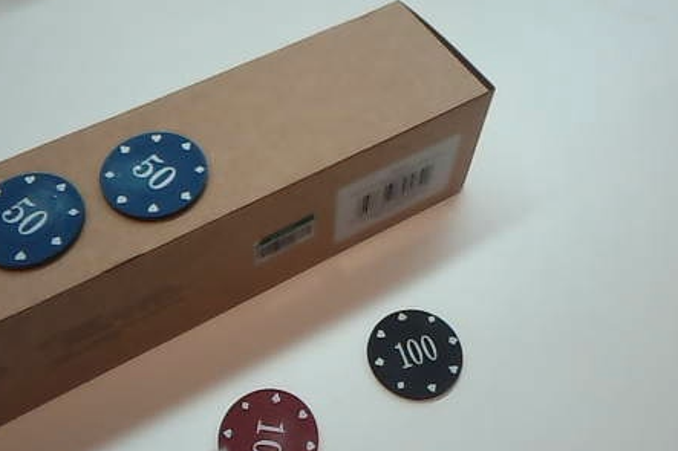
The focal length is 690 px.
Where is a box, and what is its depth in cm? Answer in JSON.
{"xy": [343, 132], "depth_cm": 26.3}
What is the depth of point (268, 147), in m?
0.26
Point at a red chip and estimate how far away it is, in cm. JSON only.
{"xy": [268, 430], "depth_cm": 26.8}
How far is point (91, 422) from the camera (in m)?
0.27
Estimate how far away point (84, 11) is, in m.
0.40
